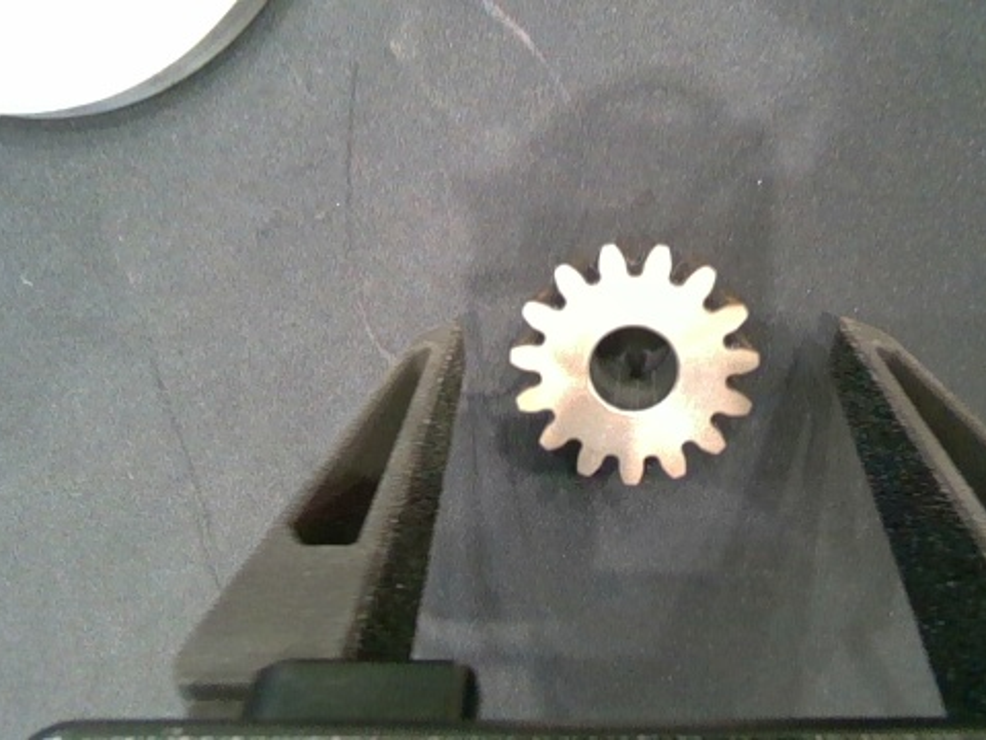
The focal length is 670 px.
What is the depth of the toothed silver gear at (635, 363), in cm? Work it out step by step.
True size ~ 3.6 cm
Edges: (614, 246), (652, 454)
Size in pixels = sqrt((652 - 614)**2 + (454 - 246)**2) = 211 px
Depth = focal length * true size / size in pixels = 670 * 3.6 / 211 = 11.4 cm
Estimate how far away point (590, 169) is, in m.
0.13
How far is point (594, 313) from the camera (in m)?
0.11
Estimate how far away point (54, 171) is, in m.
0.14
